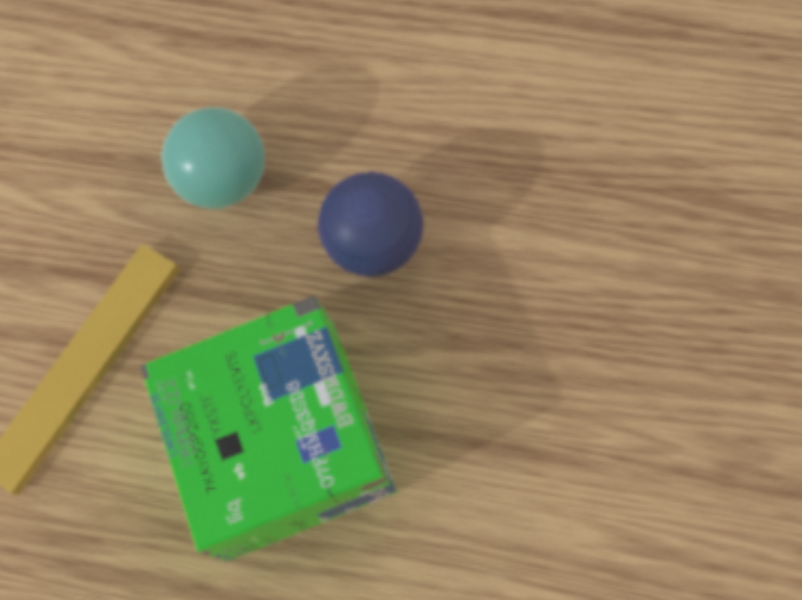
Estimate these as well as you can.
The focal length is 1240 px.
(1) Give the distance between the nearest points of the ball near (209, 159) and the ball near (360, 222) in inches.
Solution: 1 inch.
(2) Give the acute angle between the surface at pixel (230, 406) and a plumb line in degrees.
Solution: 90 degrees.
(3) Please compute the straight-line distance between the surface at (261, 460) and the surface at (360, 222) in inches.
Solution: 4 inches.
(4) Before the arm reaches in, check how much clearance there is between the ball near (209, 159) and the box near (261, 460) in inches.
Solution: 2 inches.
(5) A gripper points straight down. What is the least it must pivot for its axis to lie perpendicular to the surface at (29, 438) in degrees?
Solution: 0 degrees.
